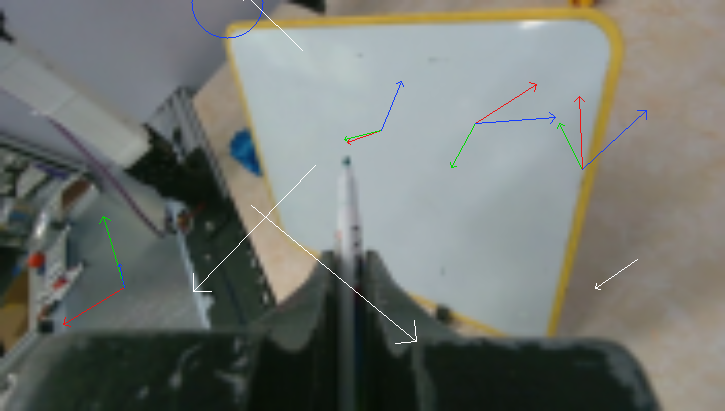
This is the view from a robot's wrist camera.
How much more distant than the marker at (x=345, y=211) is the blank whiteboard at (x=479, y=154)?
About 120 millimeters.
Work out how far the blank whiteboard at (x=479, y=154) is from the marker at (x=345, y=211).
About 156 millimeters.
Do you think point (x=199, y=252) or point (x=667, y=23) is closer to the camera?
Point (x=667, y=23).
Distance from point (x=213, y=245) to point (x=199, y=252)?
About 32 millimeters.
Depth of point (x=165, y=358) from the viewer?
About 32 millimeters.
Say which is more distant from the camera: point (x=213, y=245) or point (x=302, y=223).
Point (x=213, y=245).
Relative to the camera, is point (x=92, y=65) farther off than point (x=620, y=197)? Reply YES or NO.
YES.
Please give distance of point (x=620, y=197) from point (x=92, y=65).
About 899 millimeters.
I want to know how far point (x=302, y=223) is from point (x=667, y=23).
About 465 millimeters.
